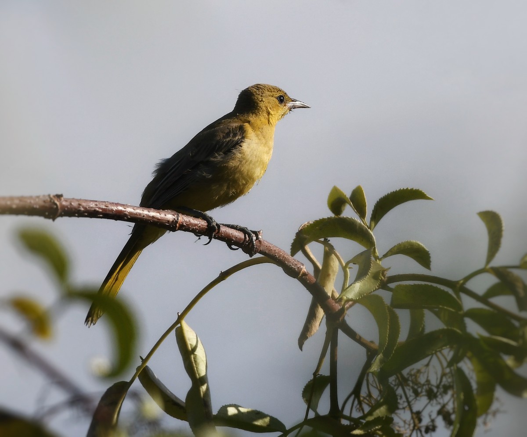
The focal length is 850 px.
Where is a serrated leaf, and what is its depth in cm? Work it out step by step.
Location: (196, 378)
Edge pixels: (182, 320), (203, 431)
Size in the image = √((203 − 182)² + (431 − 320)²) = 113 px
Real size ≈ 5.8 cm
Depth = focal length × real size ÷ size in the image = 850 × 5.8 ÷ 113 = 43.6 cm
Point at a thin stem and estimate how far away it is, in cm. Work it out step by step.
Location: (194, 303)
Edge pixels: (129, 381), (262, 256)
Size in the image = √((262 − 129)² + (381 − 256)²) = 183 px
Real size ≈ 9.7 cm
Depth = focal length × real size ÷ size in the image = 850 × 9.7 ÷ 183 = 45.1 cm
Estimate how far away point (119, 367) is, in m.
0.317
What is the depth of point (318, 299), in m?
0.462
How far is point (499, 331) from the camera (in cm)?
38.7
